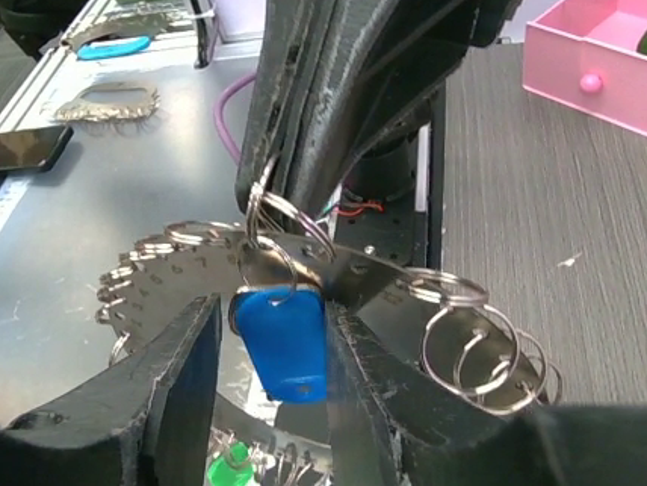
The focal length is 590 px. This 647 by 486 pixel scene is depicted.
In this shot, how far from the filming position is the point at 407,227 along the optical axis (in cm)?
52.7

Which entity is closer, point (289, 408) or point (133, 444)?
point (133, 444)

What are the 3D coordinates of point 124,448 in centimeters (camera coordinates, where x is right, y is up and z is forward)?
(-2.0, -2.1, 5.8)

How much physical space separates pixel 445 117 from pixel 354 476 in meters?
0.579

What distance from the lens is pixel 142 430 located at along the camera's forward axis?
69mm

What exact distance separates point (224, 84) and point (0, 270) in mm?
346

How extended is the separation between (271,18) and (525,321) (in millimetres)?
384

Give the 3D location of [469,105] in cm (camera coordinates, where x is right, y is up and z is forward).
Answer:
(15.2, 14.4, 63.3)

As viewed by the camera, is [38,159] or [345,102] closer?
[345,102]

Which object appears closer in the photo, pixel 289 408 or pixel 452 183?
pixel 289 408

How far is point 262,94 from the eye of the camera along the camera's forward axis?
132 mm

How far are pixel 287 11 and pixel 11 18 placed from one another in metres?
1.656

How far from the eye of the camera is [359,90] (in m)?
0.134

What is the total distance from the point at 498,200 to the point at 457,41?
0.392 meters

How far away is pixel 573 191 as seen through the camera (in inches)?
20.97

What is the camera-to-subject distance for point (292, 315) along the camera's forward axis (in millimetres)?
145

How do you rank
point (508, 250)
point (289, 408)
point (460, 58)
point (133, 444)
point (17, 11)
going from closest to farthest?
point (133, 444), point (460, 58), point (289, 408), point (508, 250), point (17, 11)

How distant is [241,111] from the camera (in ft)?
2.287

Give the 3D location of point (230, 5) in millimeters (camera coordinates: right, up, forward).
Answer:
(-123, 314, 773)

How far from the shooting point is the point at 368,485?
7.5cm

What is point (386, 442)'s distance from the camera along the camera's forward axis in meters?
0.065

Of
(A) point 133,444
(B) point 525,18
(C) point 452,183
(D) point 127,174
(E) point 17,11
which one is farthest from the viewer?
(E) point 17,11

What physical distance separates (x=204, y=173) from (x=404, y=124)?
25.2 cm
